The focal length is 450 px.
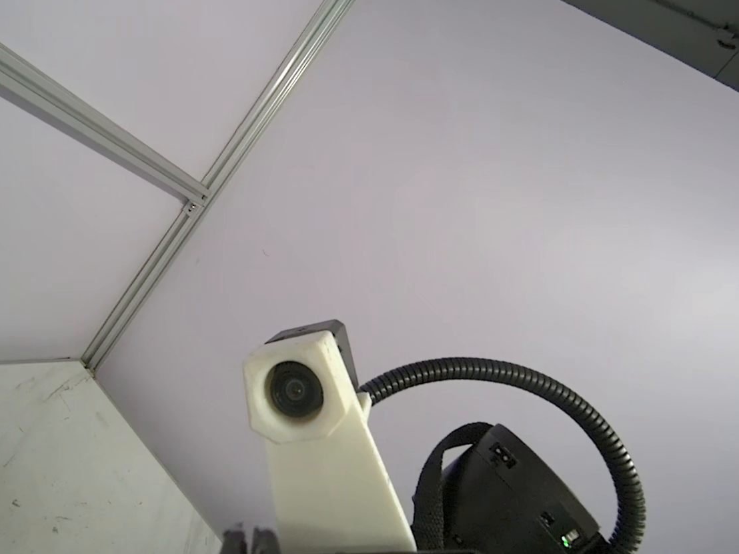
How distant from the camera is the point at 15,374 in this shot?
59.4 cm

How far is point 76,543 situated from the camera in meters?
0.466

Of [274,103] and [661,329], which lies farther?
[274,103]

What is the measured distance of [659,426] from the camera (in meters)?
0.717

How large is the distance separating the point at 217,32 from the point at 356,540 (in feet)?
2.152

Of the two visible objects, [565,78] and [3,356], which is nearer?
[3,356]

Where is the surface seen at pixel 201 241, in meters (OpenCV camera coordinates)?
(-0.322, -0.065, 0.816)

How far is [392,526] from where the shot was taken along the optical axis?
0.152 metres

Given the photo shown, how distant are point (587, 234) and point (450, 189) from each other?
0.646ft

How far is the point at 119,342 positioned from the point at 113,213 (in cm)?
29.0

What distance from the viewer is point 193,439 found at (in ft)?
2.549

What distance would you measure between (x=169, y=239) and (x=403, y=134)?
456 mm

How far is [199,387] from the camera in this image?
2.582 feet

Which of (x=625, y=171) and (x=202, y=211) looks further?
(x=202, y=211)

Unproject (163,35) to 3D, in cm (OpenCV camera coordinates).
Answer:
(-26.2, -28.9, 54.0)

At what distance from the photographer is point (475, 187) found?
77.4cm

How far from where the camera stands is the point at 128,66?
518mm

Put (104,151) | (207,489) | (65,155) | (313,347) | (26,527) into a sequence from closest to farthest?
1. (313,347)
2. (26,527)
3. (65,155)
4. (104,151)
5. (207,489)

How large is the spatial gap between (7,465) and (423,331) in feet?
2.040

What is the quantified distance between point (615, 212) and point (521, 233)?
0.388 feet

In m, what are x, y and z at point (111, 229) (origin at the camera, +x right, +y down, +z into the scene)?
(-0.422, -0.076, 0.666)

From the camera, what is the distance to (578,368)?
2.408 feet

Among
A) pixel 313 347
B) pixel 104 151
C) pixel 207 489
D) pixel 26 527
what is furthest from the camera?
pixel 207 489
